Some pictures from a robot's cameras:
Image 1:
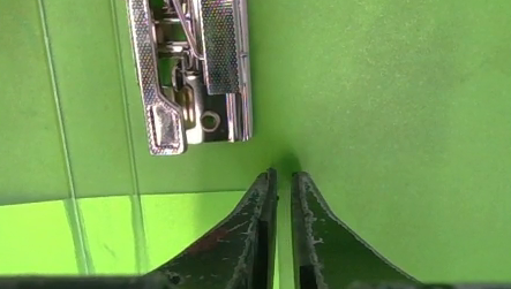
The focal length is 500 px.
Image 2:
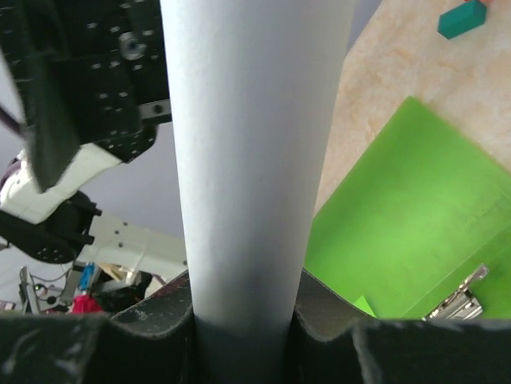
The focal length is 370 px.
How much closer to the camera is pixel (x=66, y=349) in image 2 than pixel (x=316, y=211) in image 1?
78 mm

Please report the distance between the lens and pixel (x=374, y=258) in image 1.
About 85 mm

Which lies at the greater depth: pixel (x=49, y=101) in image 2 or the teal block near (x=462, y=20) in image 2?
The teal block near (x=462, y=20) in image 2

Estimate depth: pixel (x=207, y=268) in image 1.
About 81 mm

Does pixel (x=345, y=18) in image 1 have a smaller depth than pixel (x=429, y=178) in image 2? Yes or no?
Yes

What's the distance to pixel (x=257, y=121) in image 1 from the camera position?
About 147 mm

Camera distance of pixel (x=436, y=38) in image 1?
About 137 mm

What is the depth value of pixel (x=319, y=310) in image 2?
About 77 mm

